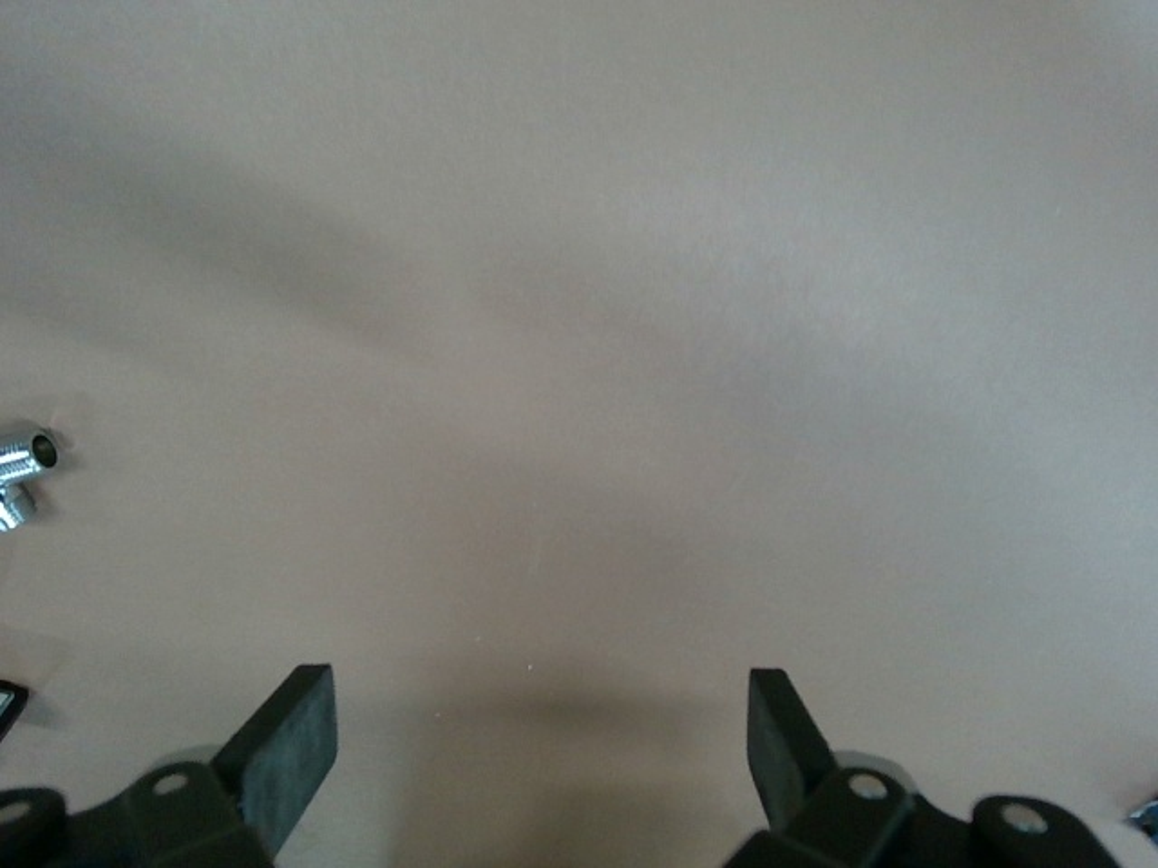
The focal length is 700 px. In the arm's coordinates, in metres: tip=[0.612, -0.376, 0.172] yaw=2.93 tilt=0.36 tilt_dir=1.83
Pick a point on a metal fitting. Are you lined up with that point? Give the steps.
Metal fitting: pixel (18, 476)
Going straight down, the gripper lands at: (495, 424)
Error right in the image ≈ -0.195 m
Error up in the image ≈ -0.001 m
Image right, in the arm's axes = (cos(yaw), sin(yaw)) = (cos(2.93), sin(2.93)) = (-0.978, 0.210)
Image up, in the arm's axes = (-sin(yaw), cos(yaw)) = (-0.210, -0.978)
Move = error right × image right + error up × image up = -0.195 × (-0.978, 0.210) + (-0.001) × (-0.210, -0.978) = (0.191, -0.040) m
New position = tip + move = (0.612, -0.376) + (0.191, -0.040) = (0.803, -0.416) m
Distance to move = √(0.191² + (-0.040)²) = 0.195 m
Lined up (within 0.02 m)? 0.195 ≥ 0.02, so no
